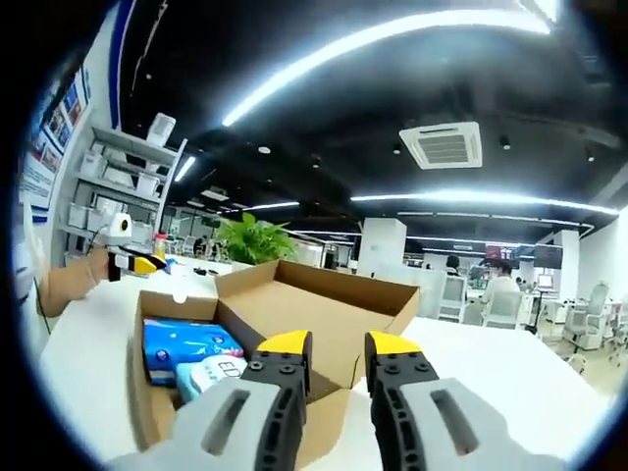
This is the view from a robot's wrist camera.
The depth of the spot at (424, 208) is 4.58 m.
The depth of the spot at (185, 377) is 0.12 m.
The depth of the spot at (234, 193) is 5.19 m.
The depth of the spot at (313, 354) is 0.18 m.
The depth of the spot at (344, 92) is 1.87 m.
